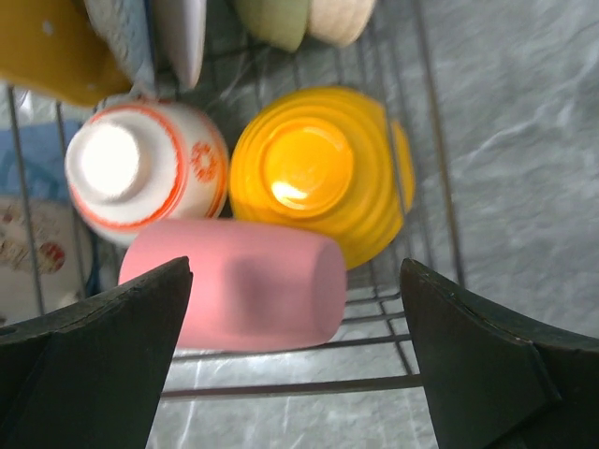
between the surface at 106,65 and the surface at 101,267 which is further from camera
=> The surface at 101,267.
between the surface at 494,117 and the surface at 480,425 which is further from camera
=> The surface at 494,117.
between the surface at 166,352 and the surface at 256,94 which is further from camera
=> The surface at 256,94.
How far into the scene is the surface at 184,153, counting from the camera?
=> 229 mm.
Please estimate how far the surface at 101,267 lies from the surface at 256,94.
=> 193 mm.
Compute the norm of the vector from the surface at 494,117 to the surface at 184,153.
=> 213 mm.
